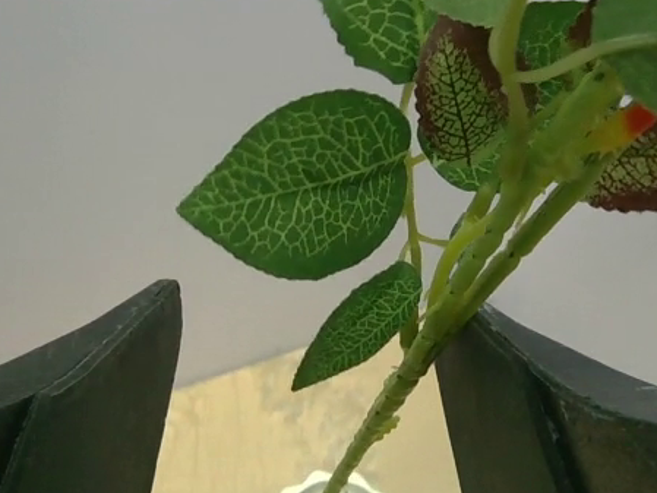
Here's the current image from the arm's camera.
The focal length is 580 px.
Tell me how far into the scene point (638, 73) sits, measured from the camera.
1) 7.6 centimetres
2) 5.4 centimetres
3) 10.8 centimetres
1) 7.6 centimetres
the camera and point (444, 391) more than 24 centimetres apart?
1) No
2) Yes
1) No
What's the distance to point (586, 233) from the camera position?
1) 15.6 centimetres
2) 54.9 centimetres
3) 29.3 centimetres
2) 54.9 centimetres
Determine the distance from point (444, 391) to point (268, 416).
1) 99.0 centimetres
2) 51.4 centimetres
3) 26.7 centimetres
2) 51.4 centimetres
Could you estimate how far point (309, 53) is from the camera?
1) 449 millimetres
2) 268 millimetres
1) 449 millimetres
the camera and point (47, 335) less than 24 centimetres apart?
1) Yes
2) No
2) No
